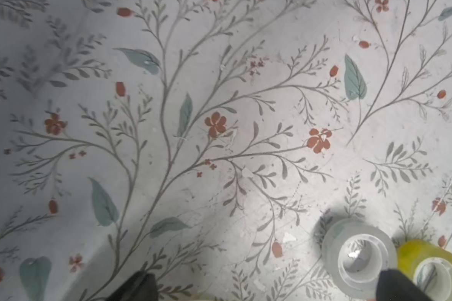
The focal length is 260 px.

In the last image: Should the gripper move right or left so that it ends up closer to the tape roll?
right
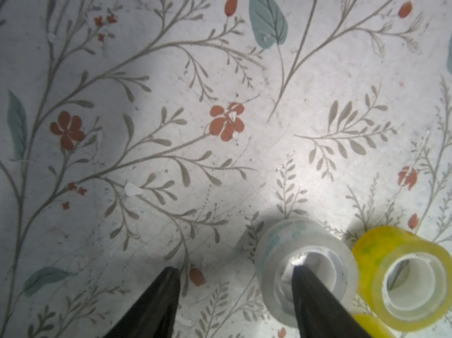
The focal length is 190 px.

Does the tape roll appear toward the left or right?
right
